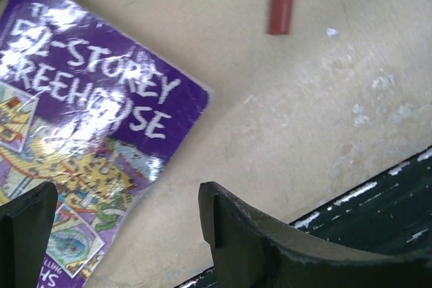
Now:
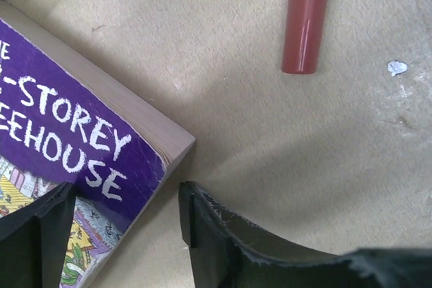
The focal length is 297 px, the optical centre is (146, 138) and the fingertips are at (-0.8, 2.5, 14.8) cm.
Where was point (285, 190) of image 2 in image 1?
[271, 119]
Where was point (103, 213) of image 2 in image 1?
[145, 152]
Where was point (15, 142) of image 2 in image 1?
[56, 101]
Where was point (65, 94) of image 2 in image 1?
[118, 52]
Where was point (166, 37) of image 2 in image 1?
[186, 12]
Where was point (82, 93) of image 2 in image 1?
[136, 50]
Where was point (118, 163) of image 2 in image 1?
[164, 105]
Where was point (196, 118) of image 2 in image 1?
[209, 72]
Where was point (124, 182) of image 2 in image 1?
[168, 121]
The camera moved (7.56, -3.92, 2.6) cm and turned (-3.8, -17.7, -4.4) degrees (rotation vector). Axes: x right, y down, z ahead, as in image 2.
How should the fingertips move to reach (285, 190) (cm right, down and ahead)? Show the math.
In image 1: (271, 119)
Lens distortion: small
With the camera's turn undone = (271, 119) rotated by (3.8, 17.7, 4.4) degrees = (403, 109)
Shift in x = 403 - 285 = 118 px
Pixels from centre = 403 - 146 = 257 px
Depth = (focal length · move right - pixels from centre · move ahead) / shift = (297 · 7.56 - 257 · 2.6) / 118 = (2245.32 - 668.2) / 118 = 1577.12 / 118 = 13.4 cm
Right of the camera = (x - centre x) · depth / focal length = (285 - 146) · 13.4 / 297 = 6.3 cm
Down from the camera = (y - centre y) · depth / focal length = (190 - 138) · 13.4 / 297 = 2.3 cm
From the fingertips = (right, down, depth) - fingertips = (6.3, 2.3, 13.4) - (-0.8, 2.5, 14.8) = (7.1, -0.2, -1.4) cm
If I closed now, would that point be between the fingertips? no
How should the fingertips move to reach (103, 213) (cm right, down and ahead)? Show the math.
In image 1: (145, 152)
Lens distortion: small
With the camera's turn undone = (145, 152) rotated by (3.8, 17.7, 4.4) degrees = (239, 136)
Shift in x = 239 - 103 = 136 px
Pixels from centre = 239 - 146 = 93 px
Depth = (focal length · move right - pixels from centre · move ahead) / shift = (297 · 7.56 - 93 · 2.6) / 136 = (2245.32 - 241.8) / 136 = 2003.52 / 136 = 14.7 cm
Right of the camera = (x - centre x) · depth / focal length = (103 - 146) · 14.7 / 297 = -2.1 cm
Down from the camera = (y - centre y) · depth / focal length = (213 - 138) · 14.7 / 297 = 3.7 cm
From the fingertips = (right, down, depth) - fingertips = (-2.1, 3.7, 14.7) - (-0.8, 2.5, 14.8) = (-1.3, 1.2, -0.1) cm
If I closed now, would that point be between the fingertips? yes
